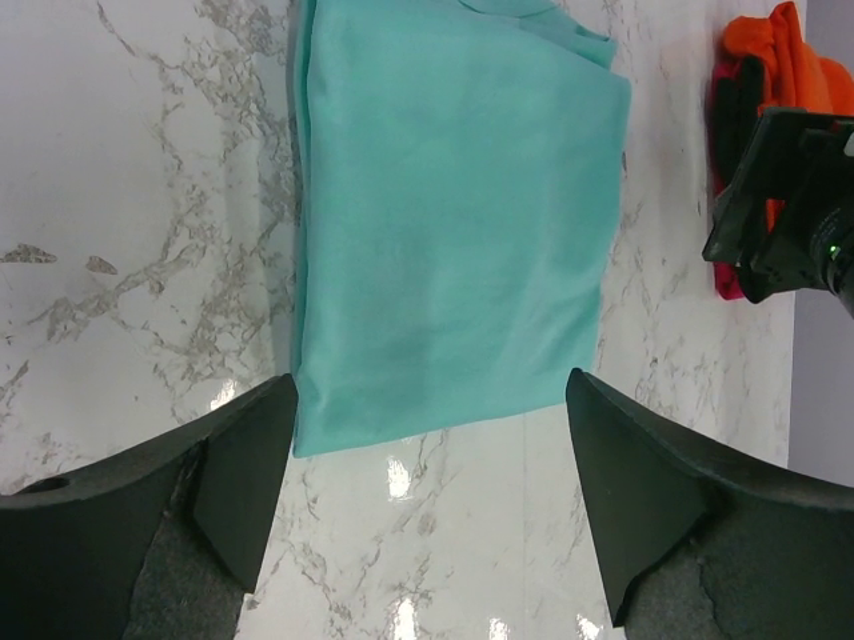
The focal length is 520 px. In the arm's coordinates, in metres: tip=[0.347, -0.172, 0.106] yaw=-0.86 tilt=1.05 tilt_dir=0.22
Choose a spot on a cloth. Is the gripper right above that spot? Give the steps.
Cloth: pixel (461, 126)
Where the gripper would land: (307, 369)
Offset right in the picture ~ 0.068 m
Offset up in the picture ~ 0.108 m
Picture right, in the arm's axes = (cos(yaw), sin(yaw)) = (cos(-0.86), sin(-0.86)) = (0.652, -0.758)
Picture up, in the arm's axes = (-sin(yaw), cos(yaw)) = (0.758, 0.652)
Move = offset right * picture right + offset up * picture up = 0.068 * (0.652, -0.758) + 0.108 * (0.758, 0.652) = (0.126, 0.019) m
Target = tip + move = (0.347, -0.172) + (0.126, 0.019) = (0.473, -0.153) m
Length of the move = sqrt(0.126**2 + 0.019**2) = 0.127 m
Lined up (within 0.02 m)? 0.127 >= 0.02, so no
